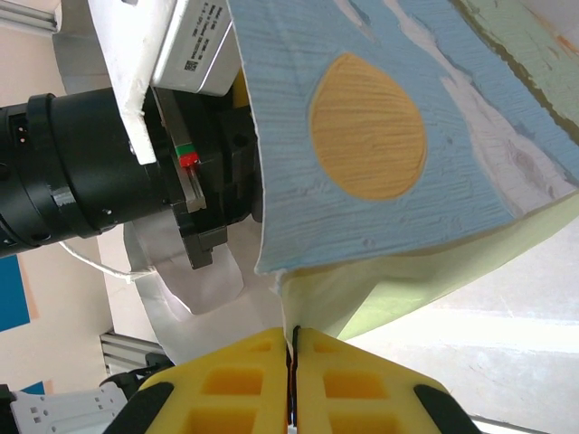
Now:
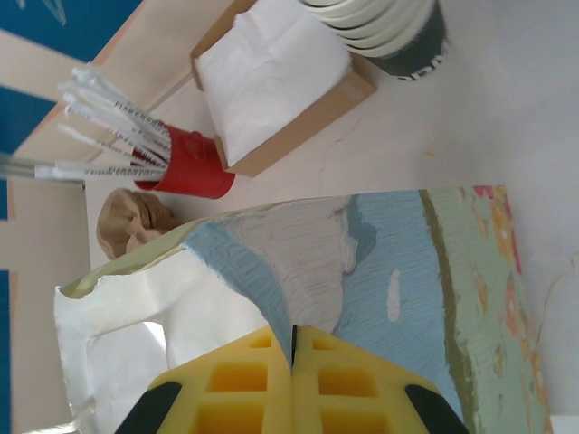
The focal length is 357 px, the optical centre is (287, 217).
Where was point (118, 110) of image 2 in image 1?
out of view
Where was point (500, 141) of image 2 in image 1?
out of view
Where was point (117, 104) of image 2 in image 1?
out of view
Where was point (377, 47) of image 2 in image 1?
out of view
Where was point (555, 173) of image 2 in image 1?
out of view
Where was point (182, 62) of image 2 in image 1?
out of view
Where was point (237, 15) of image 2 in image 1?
out of view
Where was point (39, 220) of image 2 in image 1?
[14, 71]
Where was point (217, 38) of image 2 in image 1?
out of view
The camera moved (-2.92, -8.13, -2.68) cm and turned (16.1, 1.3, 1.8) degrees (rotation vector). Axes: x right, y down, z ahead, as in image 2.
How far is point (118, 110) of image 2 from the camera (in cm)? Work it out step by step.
Match in image 1: out of view, so can't triangulate
Estimated depth ≈ 43.3 cm
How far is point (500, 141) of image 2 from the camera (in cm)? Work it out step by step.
Match in image 1: out of view, so can't triangulate
Estimated depth ≈ 32.6 cm
